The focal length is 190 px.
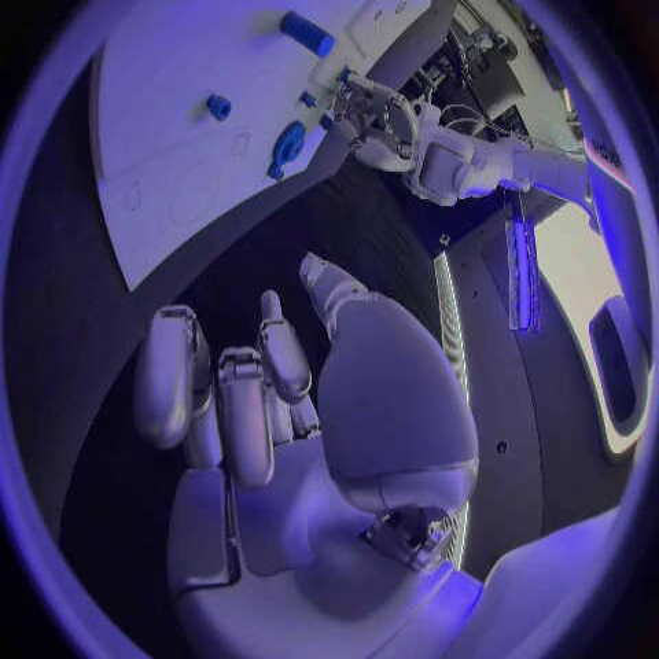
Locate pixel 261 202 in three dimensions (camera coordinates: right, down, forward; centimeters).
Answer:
(-12.3, -19.9, 31.8)

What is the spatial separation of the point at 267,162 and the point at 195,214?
4.83 inches

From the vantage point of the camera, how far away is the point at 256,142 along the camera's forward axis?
0.163 metres

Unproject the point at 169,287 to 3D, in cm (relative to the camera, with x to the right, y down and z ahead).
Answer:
(-21.4, -4.6, 20.1)

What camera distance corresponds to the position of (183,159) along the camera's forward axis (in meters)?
0.097

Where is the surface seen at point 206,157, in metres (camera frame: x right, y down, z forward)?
(-0.105, -0.124, 0.118)

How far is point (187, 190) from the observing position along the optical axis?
124 millimetres

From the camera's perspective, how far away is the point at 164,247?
0.464 feet

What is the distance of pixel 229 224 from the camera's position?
26.6 cm

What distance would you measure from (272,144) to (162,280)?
20.0 centimetres

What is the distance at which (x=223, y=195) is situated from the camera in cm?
18.4

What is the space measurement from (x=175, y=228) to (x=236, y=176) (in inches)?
3.55

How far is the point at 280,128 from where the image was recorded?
17.9 cm

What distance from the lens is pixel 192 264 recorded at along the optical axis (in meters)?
0.231

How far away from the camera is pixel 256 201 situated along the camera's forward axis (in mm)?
293

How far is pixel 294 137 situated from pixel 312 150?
0.149 m
